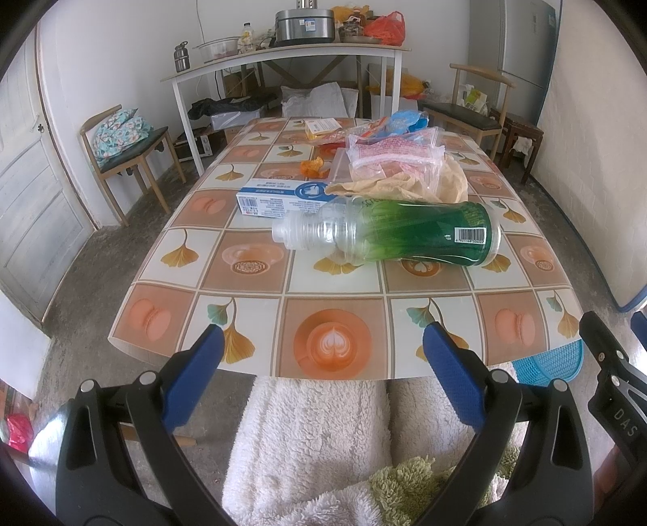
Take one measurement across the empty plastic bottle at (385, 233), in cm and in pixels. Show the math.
Actual size ≈ 5.8 cm
Edges: (385, 259), (387, 199)
Size in the image = sqrt((387 - 385)^2 + (259 - 199)^2) = 60 px
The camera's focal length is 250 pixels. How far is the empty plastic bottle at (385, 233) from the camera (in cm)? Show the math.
Depth = focal length * actual size / size in the image = 250 * 5.8 / 60 = 24.2 cm
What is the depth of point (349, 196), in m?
0.241
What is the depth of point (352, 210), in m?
0.227
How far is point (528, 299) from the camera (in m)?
0.218
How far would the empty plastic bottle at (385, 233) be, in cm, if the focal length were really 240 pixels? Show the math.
Depth = focal length * actual size / size in the image = 240 * 5.8 / 60 = 23.2 cm
